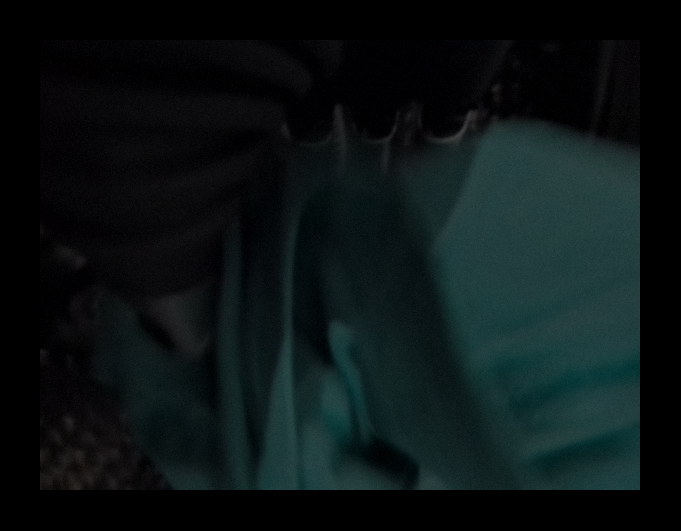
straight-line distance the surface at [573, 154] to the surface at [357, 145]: 5 cm
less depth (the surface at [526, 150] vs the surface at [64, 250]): the surface at [526, 150]
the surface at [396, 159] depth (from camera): 8 cm
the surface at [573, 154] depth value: 8 cm
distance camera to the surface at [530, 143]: 8 cm
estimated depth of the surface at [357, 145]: 8 cm
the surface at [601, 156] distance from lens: 8 cm
